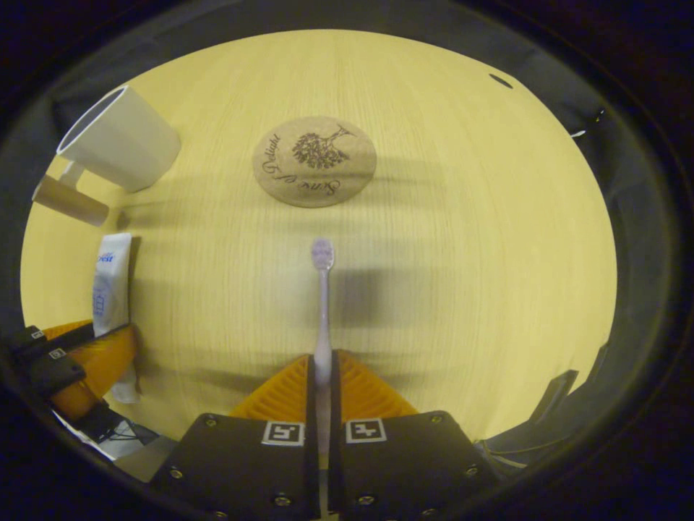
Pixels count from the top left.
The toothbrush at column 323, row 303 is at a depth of 5.7 in.
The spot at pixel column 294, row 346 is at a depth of 5.6 in.
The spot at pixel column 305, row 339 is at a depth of 5.6 in.
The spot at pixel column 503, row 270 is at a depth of 6.5 in.
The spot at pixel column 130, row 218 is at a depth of 5.7 in.
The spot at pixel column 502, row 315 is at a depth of 6.2 in.
